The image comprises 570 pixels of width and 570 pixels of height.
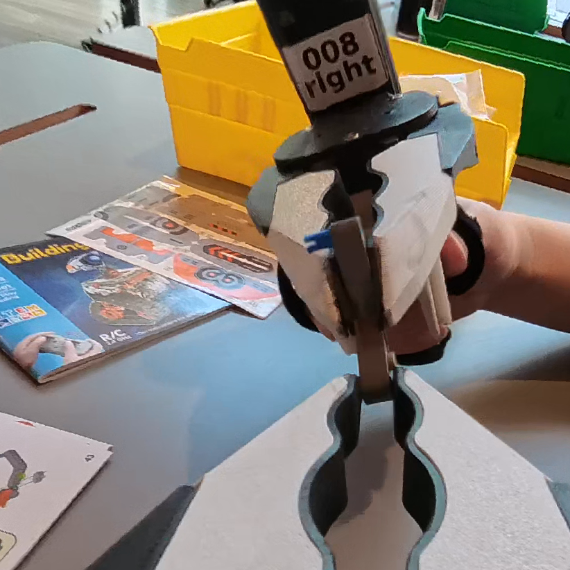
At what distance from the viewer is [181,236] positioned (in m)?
0.45

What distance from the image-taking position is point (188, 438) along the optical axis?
0.902ft

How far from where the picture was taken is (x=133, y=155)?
56.8 cm

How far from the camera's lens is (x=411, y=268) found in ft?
0.52

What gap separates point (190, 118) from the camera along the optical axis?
0.53 m

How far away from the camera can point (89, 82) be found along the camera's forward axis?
0.73m

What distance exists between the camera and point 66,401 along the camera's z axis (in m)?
0.29
